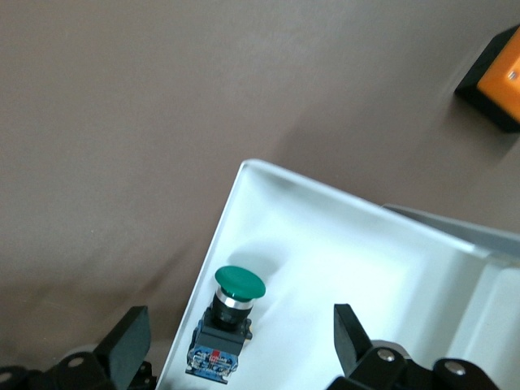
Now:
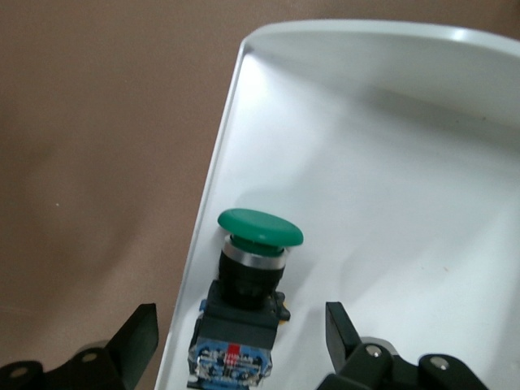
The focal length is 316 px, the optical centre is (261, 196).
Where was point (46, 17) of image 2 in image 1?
[99, 94]
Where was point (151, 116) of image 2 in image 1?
[168, 172]
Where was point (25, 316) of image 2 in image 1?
[58, 308]
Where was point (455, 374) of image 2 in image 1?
on the gripper
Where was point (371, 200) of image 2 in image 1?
[316, 259]
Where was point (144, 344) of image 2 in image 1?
on the gripper
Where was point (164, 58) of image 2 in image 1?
[182, 132]
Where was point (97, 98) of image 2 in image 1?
[129, 155]
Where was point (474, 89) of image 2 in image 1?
[379, 208]
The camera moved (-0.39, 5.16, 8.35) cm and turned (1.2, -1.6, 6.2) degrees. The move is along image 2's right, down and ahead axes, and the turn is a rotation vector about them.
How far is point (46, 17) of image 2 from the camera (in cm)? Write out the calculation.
Same point in image 1: (99, 94)
Lens distortion: small
Without the rotation = (99, 94) rotated by (-1.2, 1.6, -6.2) degrees = (101, 120)
Parallax in y = 120 - 17 = 103 px
Pixels from centre = 120 - 196 = -76 px
Depth = (focal length · move down - pixels from centre · move ahead) / parallax = (316 · 5.16 - (-76) · 8.35) / 103 = (1630.56 - (-634.6)) / 103 = 2265.16 / 103 = 22.0 cm
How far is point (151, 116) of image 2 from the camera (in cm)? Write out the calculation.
Same point in image 1: (168, 172)
Lens distortion: small
Without the rotation = (168, 172) rotated by (-1.2, 1.6, -6.2) degrees = (176, 188)
Parallax in y = 188 - 116 = 72 px
Pixels from centre = 188 - 196 = -8 px
Depth = (focal length · move down - pixels from centre · move ahead) / parallax = (316 · 5.16 - (-8) · 8.35) / 72 = (1630.56 - (-66.8)) / 72 = 1697.36 / 72 = 23.6 cm
